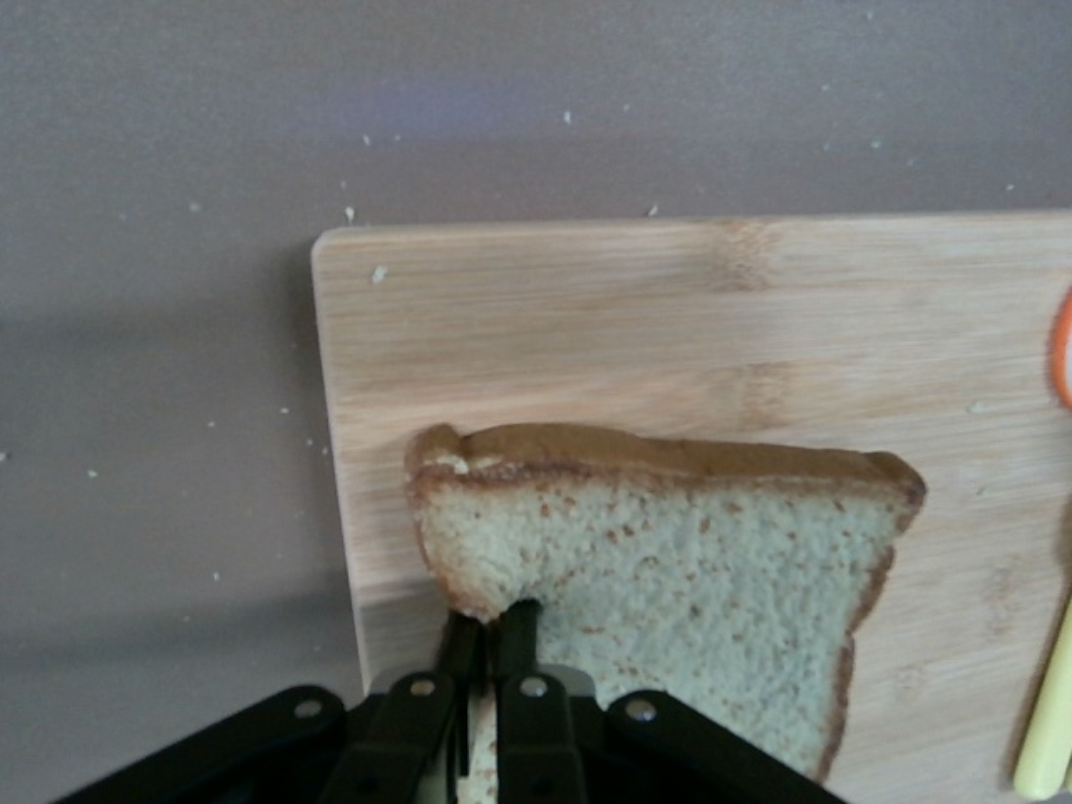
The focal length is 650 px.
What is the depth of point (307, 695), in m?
0.112
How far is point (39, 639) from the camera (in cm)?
15.4
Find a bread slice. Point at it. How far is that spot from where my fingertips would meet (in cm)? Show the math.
Where the fingertips would meet: pixel (497, 641), depth ≈ 16.4 cm
Bread slice: pixel (670, 572), depth ≈ 15.4 cm
Forward = object depth − fingertip depth = 15.4 − 16.4 = -1.0 cm
Right of the fingertips ≈ 4.2 cm
Down from the fingertips ≈ -2.0 cm
Total distance = √(forward² + right² + down²) = √((-1.0)² + 4.2² + (-2.0)²) = 4.8 cm
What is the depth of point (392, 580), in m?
0.160
